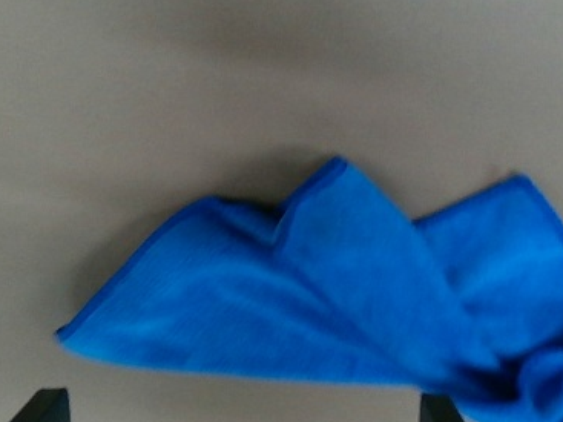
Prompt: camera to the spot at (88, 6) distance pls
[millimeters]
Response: about 257 mm

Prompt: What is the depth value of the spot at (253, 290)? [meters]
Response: about 0.302 m

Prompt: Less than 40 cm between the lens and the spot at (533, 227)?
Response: yes

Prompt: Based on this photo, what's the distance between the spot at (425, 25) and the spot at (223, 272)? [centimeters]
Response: about 15.0 cm

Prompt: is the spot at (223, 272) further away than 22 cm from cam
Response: yes

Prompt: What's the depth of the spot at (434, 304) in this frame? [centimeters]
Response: about 30.6 cm

